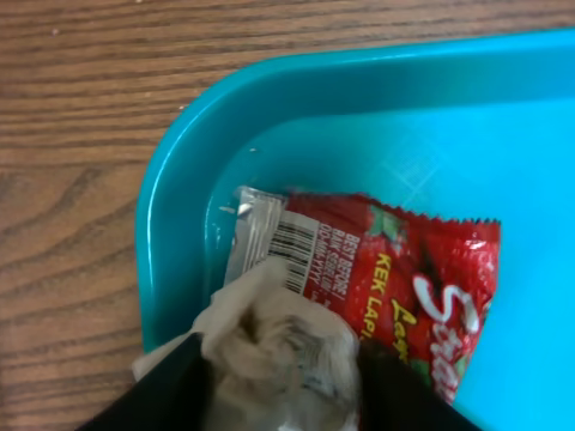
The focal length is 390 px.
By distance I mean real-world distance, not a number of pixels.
Measure the straight-line distance from the spot at (277, 237) to the spot at (368, 19). 7 cm.
What's nearer the camera in this picture, the spot at (277, 237) or the spot at (121, 25)? The spot at (277, 237).
Work out how far the spot at (225, 271) is from the spot at (121, 25). 9 cm.
Distance from camera to the spot at (368, 19): does it exceed 9 cm? Yes or no? Yes.
The spot at (225, 271) closer than 5.1 cm to the lens? Yes or no? No.
How far is the spot at (569, 196) from me, looking through this camera? 11 cm.
How far back from the lens is the spot at (210, 200)? 12 cm.
